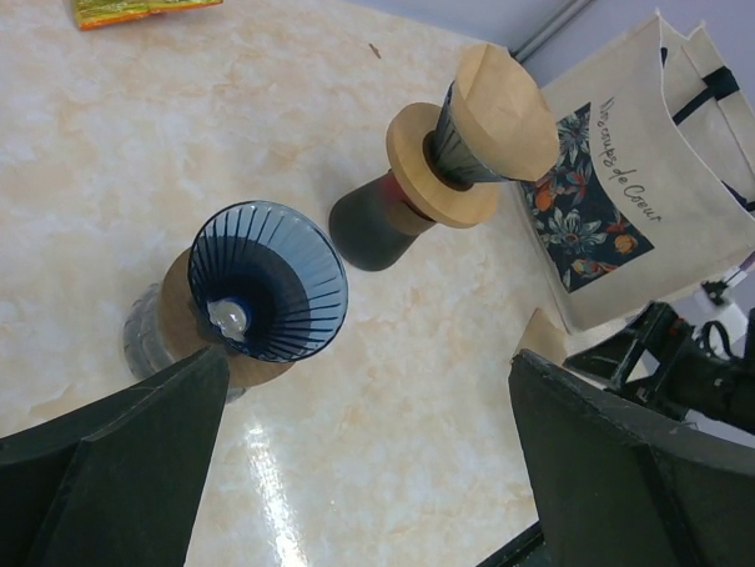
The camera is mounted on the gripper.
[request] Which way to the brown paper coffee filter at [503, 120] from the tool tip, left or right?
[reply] right
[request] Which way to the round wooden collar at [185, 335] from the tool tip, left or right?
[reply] left
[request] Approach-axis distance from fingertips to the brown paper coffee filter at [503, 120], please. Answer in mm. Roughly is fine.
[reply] 253
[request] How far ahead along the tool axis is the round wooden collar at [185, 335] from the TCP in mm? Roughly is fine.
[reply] 86
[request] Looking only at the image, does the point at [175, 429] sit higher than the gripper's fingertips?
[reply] no
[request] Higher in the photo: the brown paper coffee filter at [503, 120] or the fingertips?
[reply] the brown paper coffee filter at [503, 120]
